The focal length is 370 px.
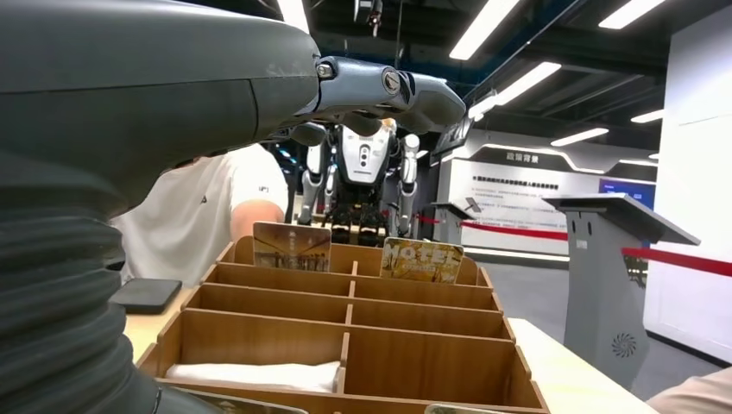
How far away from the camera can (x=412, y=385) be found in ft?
0.77

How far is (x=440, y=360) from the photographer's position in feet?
0.76

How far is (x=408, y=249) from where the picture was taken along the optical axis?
0.878 feet

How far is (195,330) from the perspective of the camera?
231mm

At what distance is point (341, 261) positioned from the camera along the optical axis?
0.31 metres

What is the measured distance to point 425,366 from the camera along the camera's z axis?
23.3cm

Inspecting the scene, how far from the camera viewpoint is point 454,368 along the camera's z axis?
0.23 m

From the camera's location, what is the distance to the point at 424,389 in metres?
0.23

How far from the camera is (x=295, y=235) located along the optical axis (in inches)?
10.78
